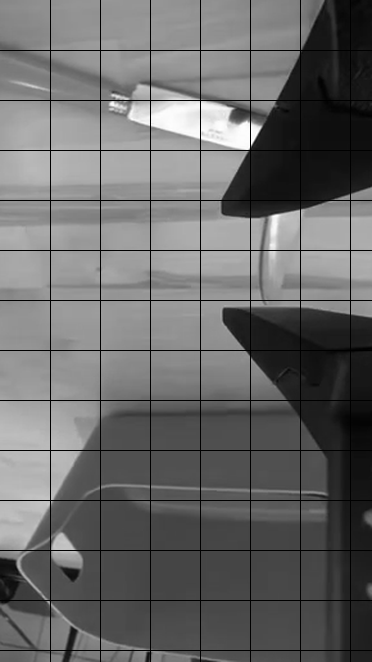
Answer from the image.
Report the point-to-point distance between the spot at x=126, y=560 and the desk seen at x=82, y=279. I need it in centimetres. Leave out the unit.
29
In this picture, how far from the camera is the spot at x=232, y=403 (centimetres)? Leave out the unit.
34
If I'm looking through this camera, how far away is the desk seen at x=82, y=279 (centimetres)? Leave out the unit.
28
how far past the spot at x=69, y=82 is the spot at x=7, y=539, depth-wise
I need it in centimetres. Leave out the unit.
40
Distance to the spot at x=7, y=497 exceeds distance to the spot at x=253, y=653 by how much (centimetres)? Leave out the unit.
15
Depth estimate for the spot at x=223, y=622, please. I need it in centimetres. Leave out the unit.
38
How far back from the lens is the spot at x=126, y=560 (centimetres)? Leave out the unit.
41
